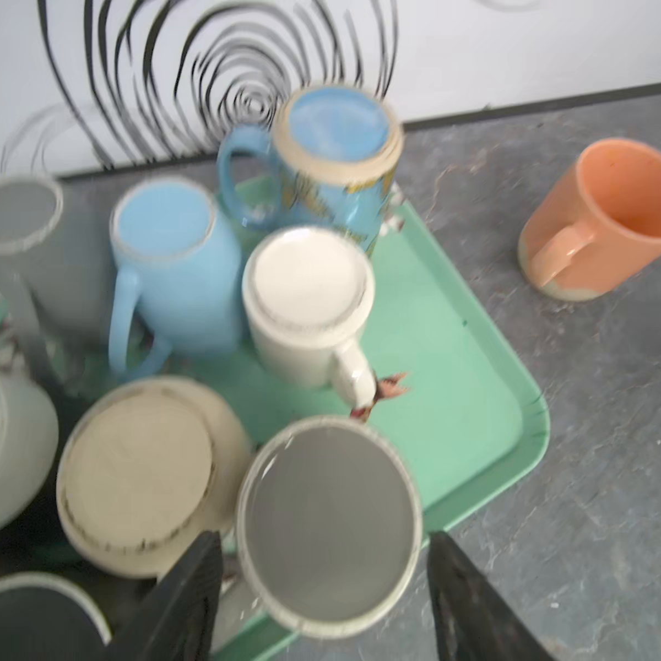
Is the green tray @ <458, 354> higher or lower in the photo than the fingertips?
In the photo, the green tray @ <458, 354> appears higher than the fingertips.
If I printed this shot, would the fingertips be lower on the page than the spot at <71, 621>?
No.
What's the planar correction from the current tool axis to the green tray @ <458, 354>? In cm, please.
Shift 11.4 cm right and 6.2 cm down.
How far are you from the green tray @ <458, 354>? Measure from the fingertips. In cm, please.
approx 24.1 cm
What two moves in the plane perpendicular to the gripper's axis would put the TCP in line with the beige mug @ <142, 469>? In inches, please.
You'd move 3.2 in left and 1.5 in down.
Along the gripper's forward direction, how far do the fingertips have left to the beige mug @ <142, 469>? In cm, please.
Roughly 6.4 cm.
